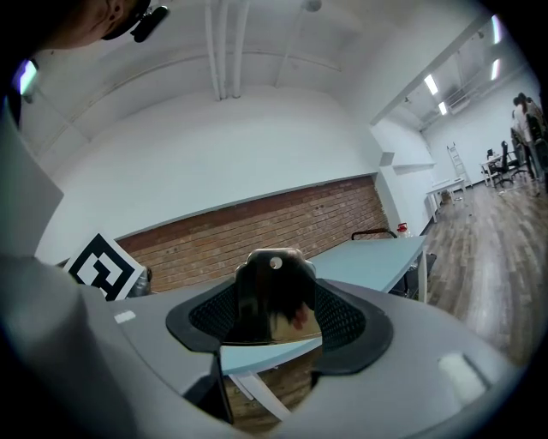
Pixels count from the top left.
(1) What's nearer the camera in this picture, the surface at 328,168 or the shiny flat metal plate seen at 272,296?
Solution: The shiny flat metal plate seen at 272,296.
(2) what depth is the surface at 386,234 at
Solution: 135.2 cm.
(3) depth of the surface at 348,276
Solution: 56.9 cm.
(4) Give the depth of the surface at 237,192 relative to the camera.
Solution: 98.3 cm.
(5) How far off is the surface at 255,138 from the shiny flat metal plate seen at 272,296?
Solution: 132.3 cm.
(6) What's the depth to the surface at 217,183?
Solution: 95.9 cm.
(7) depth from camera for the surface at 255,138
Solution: 111.7 cm.
